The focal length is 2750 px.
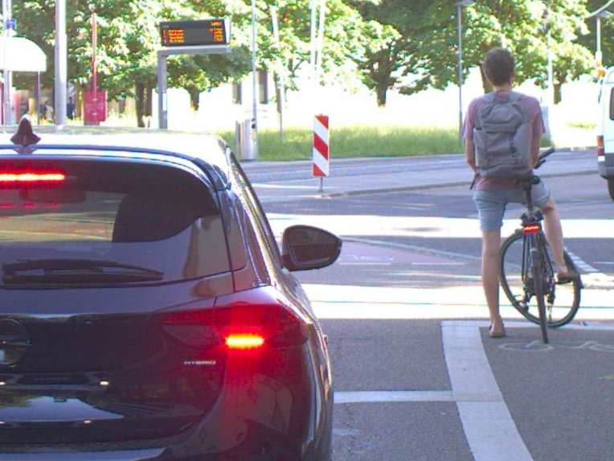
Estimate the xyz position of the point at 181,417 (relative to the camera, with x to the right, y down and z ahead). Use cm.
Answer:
(-32, 47, 698)

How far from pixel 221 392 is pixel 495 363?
9460mm

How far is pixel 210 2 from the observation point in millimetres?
77746

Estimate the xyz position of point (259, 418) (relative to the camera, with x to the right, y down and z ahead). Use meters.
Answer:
(-0.12, 0.47, 7.02)

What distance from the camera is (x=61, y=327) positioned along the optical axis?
6922mm

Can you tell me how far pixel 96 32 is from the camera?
75.8 meters

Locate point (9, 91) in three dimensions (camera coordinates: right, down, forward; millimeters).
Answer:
(-6853, -3188, 63227)

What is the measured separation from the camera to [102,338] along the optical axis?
6945mm

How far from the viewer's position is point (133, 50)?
76.5 meters

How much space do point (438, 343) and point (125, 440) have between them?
35.4 ft

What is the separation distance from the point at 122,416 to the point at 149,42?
69558 mm

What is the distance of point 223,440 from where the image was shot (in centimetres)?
694

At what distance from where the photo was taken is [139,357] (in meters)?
6.94

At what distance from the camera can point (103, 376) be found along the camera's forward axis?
694 centimetres

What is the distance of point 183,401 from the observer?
6994 mm
